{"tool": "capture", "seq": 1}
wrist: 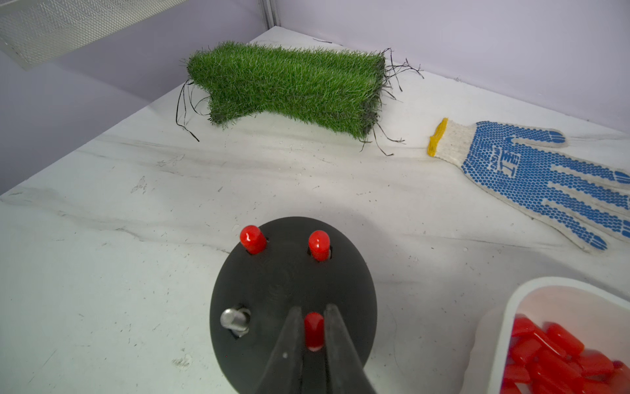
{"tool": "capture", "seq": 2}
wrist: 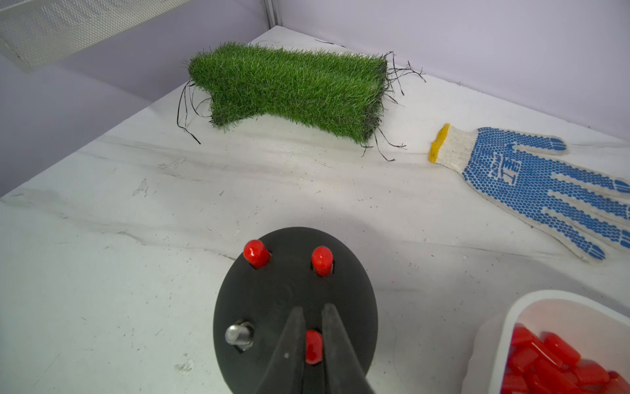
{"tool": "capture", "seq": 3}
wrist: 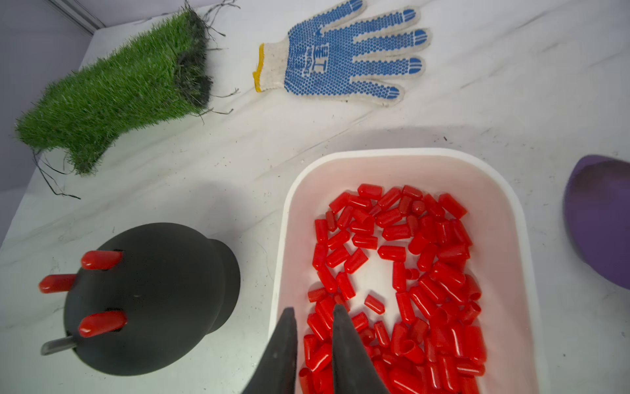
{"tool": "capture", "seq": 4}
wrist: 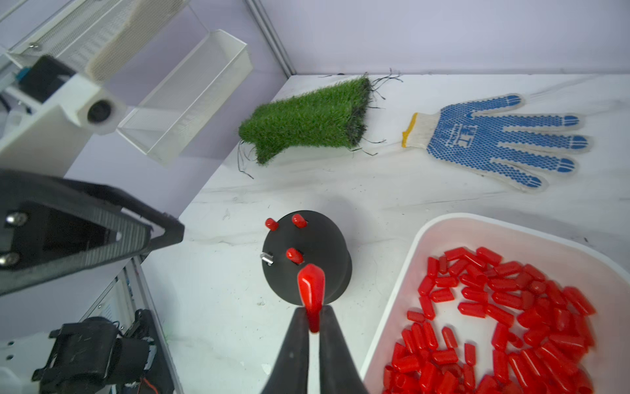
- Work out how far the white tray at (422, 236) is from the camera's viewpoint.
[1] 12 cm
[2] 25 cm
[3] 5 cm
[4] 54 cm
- 2
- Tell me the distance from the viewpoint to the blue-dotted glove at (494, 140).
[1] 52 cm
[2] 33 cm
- 2
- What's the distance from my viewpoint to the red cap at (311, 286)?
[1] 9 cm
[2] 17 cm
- 1
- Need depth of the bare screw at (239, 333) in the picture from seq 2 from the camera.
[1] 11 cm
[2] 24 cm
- 1
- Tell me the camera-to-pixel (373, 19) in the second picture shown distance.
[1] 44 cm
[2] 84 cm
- 1
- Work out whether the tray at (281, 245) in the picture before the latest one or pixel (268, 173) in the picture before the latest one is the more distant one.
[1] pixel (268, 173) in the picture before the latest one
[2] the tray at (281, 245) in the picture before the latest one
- 1
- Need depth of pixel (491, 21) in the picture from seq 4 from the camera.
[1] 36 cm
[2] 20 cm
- 1
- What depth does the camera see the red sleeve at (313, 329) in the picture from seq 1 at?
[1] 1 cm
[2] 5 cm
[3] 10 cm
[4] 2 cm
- 3
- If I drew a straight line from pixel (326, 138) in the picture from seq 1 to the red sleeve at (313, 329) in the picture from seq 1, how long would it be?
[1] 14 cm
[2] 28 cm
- 2
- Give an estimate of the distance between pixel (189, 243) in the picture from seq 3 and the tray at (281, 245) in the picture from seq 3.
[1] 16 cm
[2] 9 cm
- 2
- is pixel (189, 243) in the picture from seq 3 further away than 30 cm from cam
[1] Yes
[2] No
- 2
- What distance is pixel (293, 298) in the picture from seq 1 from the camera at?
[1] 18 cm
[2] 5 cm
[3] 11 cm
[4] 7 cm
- 3
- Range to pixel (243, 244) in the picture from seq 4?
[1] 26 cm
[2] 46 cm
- 2
